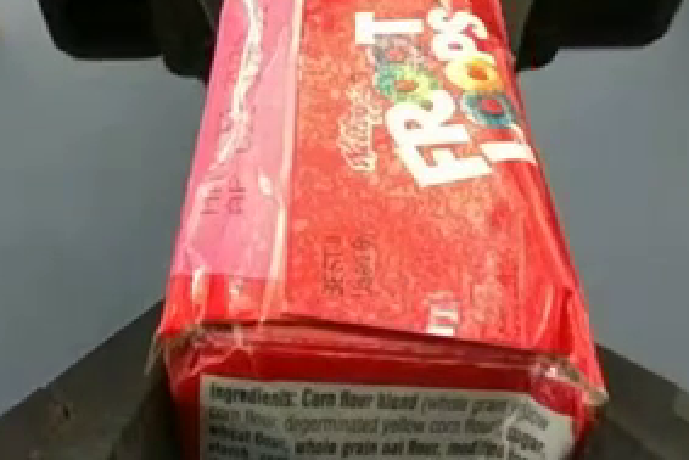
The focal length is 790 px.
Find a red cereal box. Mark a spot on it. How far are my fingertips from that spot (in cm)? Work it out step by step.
Where the fingertips would meet: at (338, 323), depth ≈ 11.0 cm
Red cereal box: at (373, 337), depth ≈ 7.1 cm
Forward = object depth − fingertip depth = 7.1 − 11.0 = -3.9 cm
Right of the fingertips ≈ 0.0 cm
Down from the fingertips ≈ -0.5 cm
Total distance = √(forward² + right² + down²) = √((-3.9)² + 0.0² + (-0.5)²) = 3.9 cm
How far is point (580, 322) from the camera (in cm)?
7.3
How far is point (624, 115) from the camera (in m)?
0.465
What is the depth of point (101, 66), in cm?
43.8
